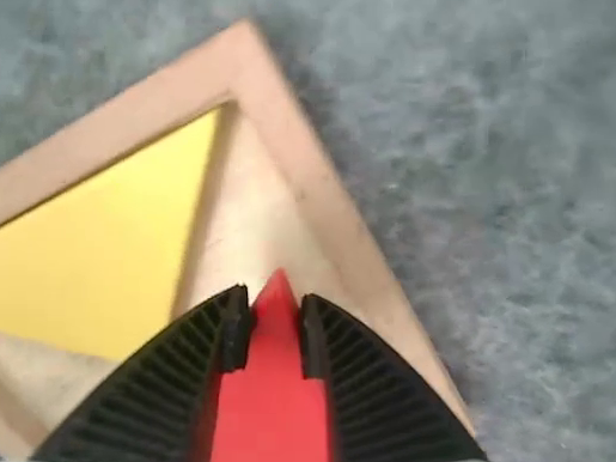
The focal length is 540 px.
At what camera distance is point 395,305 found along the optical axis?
0.442 feet

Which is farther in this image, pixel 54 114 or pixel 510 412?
pixel 510 412

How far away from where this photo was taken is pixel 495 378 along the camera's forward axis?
0.15 m

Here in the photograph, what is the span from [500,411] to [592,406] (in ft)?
0.08

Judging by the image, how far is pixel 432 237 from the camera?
13.1 centimetres

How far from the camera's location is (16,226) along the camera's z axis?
4.77 inches

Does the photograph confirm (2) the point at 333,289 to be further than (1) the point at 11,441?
No

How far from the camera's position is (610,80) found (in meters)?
0.11

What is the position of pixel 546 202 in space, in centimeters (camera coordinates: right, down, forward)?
(5.6, -0.7, 12.6)

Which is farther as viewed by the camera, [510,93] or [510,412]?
[510,412]

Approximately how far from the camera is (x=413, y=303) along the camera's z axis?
14.0 centimetres

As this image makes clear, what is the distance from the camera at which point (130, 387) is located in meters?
0.09

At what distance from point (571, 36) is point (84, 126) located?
0.10 m

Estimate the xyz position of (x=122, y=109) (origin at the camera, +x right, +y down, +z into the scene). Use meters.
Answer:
(-0.039, -0.026, 0.113)

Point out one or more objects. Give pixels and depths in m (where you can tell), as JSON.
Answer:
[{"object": "red triangle", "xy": [269, 407]}, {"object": "tray", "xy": [309, 163], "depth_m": 0.120}]

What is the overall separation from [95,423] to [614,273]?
0.399 feet

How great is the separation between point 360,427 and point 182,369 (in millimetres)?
33

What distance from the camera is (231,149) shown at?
0.12 meters
